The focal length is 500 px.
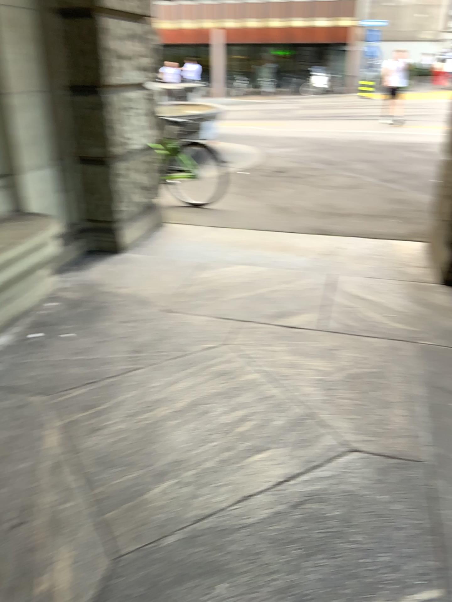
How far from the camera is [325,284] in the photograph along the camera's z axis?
3.58 metres

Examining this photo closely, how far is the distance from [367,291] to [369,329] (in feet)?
1.83

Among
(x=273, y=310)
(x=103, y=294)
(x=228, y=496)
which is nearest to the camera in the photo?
(x=228, y=496)

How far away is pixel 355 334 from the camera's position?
9.59 ft

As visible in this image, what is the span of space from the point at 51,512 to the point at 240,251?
2837mm

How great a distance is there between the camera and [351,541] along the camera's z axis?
1658mm

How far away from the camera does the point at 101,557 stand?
63.1 inches

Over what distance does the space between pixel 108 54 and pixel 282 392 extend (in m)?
2.80

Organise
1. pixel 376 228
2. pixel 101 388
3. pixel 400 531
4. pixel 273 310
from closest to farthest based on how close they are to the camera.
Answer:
pixel 400 531
pixel 101 388
pixel 273 310
pixel 376 228

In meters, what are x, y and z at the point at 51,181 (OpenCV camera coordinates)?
(-1.26, -0.82, 3.66)

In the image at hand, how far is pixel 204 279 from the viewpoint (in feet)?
12.0

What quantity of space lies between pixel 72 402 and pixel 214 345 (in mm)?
831

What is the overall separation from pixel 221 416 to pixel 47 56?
8.98ft

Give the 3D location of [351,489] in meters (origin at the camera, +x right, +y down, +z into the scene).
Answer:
(0.46, 0.72, 1.86)

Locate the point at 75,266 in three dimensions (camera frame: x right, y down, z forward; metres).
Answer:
(-1.15, -0.22, 3.88)

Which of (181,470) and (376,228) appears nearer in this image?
(181,470)

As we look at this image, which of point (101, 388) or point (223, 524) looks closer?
point (223, 524)

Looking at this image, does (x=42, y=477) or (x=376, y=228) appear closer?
(x=42, y=477)

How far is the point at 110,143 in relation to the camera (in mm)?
3947

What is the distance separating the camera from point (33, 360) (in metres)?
2.65

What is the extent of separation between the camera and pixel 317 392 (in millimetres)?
2400

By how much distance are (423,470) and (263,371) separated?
0.90 meters

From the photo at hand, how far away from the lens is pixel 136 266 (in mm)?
3916
